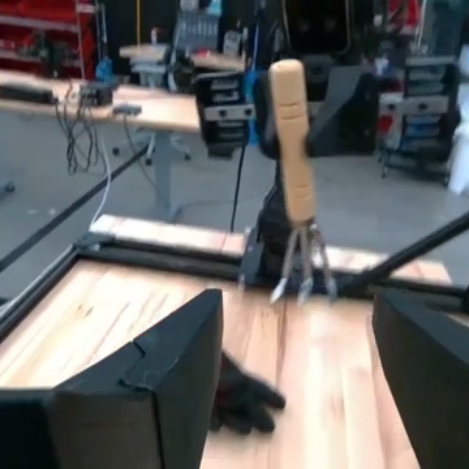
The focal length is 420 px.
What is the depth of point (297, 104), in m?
0.223
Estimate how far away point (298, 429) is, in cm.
51.4
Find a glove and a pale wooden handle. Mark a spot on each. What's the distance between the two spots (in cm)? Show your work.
Glove: pixel (246, 396), depth ≈ 50.2 cm
Pale wooden handle: pixel (287, 71), depth ≈ 21.5 cm
Gap across the image ≈ 27.6 cm
Depth gap = 50.2 − 21.5 = 28.7 cm
Distance = √(gap across the image² + depth gap²) = √(27.6² + 28.7²) = 39.8 cm
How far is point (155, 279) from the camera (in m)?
0.755
